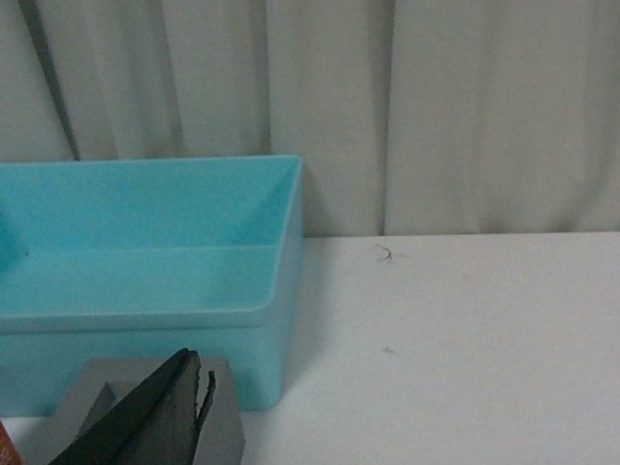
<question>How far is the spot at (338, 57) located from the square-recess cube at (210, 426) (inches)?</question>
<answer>13.0</answer>
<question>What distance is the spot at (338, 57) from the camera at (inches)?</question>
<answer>20.2</answer>
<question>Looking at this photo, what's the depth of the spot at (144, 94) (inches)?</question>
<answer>21.8</answer>
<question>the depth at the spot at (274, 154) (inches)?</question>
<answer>22.5</answer>
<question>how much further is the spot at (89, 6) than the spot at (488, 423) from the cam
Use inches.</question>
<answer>3.5</answer>
